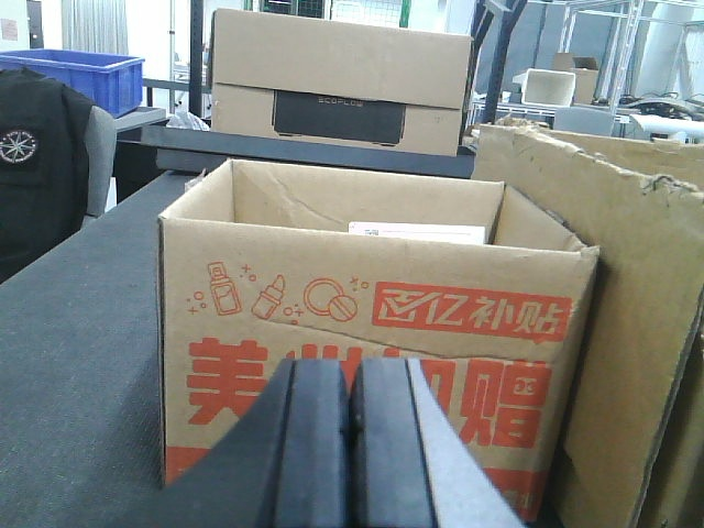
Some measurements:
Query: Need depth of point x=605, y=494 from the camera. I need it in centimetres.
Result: It's roughly 25.2 centimetres from the lens.
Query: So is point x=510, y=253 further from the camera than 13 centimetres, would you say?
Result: yes
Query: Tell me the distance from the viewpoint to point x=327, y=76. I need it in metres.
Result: I'd say 0.947 metres.
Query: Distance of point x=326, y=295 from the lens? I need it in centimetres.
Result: About 25.1 centimetres.
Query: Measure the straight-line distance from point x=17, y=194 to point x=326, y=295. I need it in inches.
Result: Around 36.6 inches, point to point.
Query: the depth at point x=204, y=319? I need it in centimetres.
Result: It's 25.4 centimetres away.
